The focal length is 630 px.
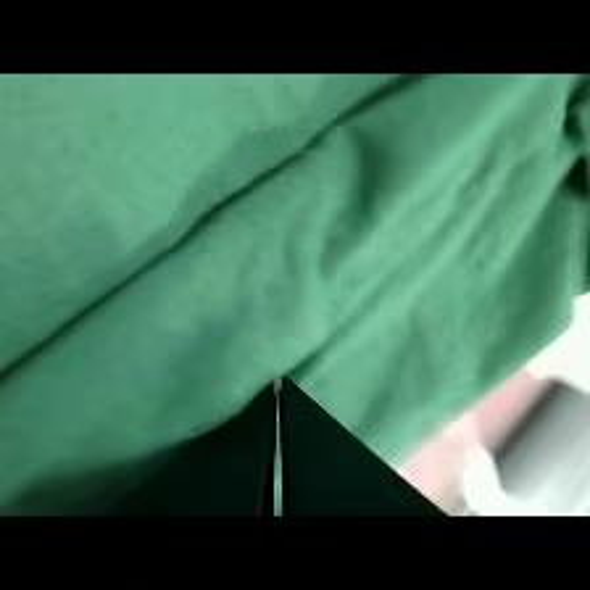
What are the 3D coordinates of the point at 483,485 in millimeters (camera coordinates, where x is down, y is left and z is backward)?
(110, -126, -383)

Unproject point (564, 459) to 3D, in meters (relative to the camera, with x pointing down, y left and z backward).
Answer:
(0.103, -0.192, -0.419)

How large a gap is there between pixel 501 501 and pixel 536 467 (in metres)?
0.034

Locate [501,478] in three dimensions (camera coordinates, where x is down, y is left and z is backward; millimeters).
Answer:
(109, -143, -398)

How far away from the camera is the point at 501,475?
398mm

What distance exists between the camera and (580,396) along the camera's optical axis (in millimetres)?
417

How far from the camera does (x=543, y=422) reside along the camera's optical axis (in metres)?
0.410

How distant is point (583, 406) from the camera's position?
0.419 metres

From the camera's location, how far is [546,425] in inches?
16.19

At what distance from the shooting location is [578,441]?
421mm

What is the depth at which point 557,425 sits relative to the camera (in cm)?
41.4

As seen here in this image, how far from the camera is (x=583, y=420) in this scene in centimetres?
42.0

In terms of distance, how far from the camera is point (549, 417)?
41.1 cm
